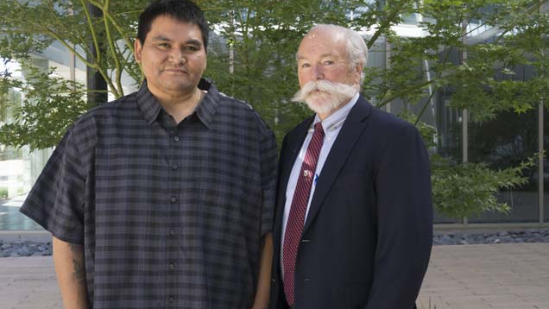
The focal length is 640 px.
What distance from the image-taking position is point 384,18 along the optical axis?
4336 millimetres

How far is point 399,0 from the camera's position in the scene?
4019 millimetres

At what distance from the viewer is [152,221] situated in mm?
2307

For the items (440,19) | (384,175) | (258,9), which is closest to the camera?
(384,175)

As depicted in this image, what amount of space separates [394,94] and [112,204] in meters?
2.74

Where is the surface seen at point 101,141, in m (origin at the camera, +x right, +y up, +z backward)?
(-0.63, 0.05, -2.34)

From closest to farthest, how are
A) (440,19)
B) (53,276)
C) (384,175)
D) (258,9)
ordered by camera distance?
(384,175), (258,9), (440,19), (53,276)

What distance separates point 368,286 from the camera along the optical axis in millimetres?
2261

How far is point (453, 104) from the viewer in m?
4.38

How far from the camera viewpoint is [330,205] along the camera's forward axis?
2.26m

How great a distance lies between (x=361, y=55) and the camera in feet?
8.01

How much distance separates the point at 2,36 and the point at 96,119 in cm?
320

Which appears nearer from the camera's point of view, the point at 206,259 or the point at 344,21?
the point at 206,259

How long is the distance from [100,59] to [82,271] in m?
2.34

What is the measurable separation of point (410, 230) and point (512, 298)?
4704 mm

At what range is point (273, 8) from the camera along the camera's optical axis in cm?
356

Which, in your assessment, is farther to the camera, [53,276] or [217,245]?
[53,276]

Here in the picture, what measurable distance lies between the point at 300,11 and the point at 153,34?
1.32 m

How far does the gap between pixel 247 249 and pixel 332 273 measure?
1.15 ft

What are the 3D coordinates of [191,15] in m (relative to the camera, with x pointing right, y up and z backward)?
(-0.31, 0.51, -2.36)

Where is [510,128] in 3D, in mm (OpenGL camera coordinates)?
(3871, 432, -10528)

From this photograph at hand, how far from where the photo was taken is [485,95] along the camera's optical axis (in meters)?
4.25

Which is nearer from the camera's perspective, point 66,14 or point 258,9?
point 258,9
